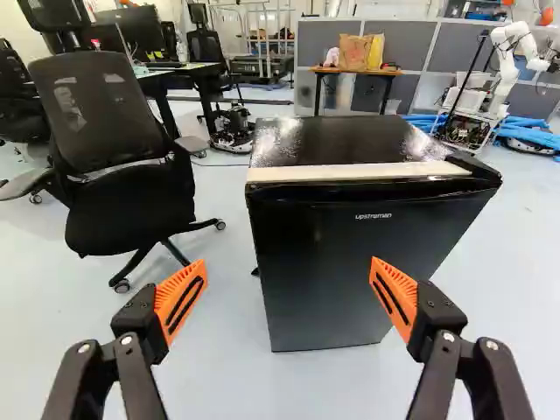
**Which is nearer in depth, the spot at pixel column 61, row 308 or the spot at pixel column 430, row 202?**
the spot at pixel column 430, row 202

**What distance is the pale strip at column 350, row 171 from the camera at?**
~39.2 centimeters

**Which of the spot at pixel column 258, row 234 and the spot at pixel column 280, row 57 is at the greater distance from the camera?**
the spot at pixel column 280, row 57

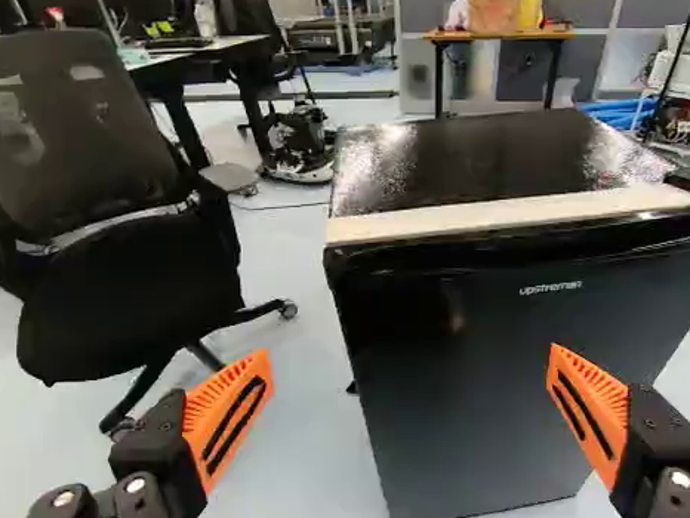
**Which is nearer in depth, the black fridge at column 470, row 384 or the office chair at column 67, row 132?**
the black fridge

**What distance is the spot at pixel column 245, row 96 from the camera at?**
~243.3 centimeters

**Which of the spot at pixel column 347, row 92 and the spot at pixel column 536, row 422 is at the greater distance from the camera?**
the spot at pixel column 347, row 92

